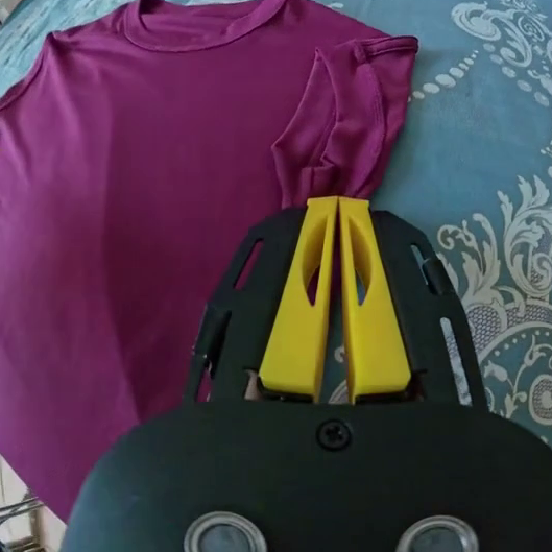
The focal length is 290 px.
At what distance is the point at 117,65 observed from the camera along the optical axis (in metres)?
0.381

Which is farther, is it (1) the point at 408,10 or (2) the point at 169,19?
(2) the point at 169,19

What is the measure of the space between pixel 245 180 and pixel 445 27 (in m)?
0.401

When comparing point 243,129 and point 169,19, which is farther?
point 169,19

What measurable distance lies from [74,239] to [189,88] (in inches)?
9.34

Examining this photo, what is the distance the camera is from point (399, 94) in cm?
27.4

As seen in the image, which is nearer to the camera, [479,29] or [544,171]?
[544,171]

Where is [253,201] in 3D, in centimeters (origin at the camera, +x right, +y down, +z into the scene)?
(-2.3, -7.0, 28.0)

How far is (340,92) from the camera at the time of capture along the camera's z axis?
0.289 meters

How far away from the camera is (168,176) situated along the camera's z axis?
0.999 feet

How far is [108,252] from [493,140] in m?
0.443

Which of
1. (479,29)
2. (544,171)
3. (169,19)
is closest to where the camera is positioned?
(544,171)

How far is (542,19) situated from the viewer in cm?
26.3

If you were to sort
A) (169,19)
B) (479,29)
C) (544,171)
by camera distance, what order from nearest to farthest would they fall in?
(544,171) < (479,29) < (169,19)

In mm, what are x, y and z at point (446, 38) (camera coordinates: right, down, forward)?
(243, -347, 288)

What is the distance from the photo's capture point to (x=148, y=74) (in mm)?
357

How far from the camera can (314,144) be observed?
0.920ft

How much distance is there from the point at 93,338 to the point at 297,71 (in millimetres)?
383

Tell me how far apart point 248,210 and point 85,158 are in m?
0.255

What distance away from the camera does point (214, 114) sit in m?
0.315

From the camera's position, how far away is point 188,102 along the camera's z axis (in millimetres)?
327

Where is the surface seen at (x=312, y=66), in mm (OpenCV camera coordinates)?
(37, -263, 308)

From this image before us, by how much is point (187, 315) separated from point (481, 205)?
0.982 feet
